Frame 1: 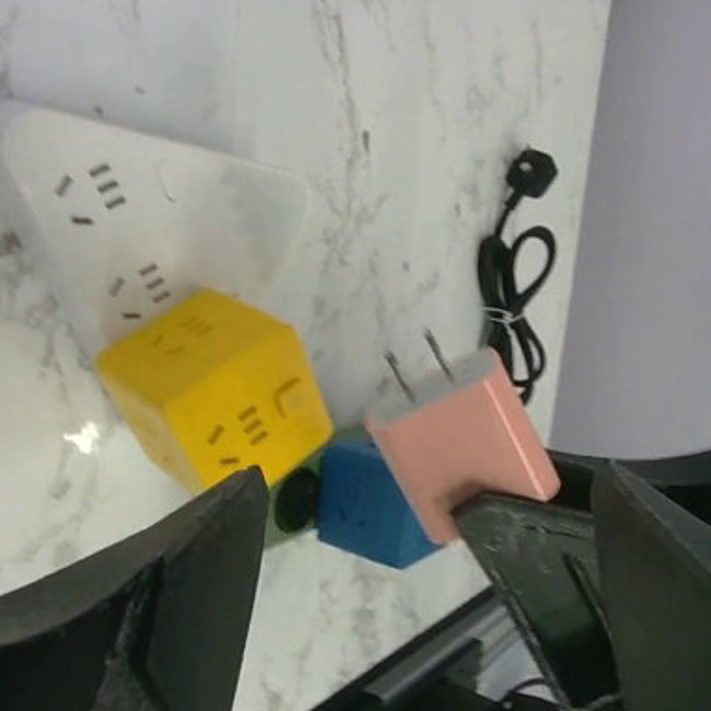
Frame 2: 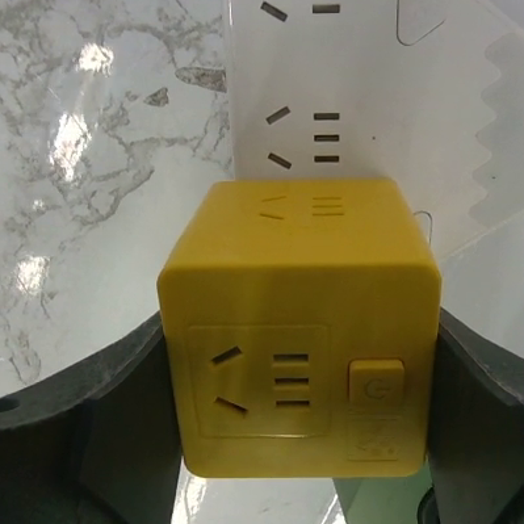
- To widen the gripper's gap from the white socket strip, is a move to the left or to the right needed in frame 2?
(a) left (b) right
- (a)
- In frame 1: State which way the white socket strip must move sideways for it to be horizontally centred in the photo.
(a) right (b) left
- (a)
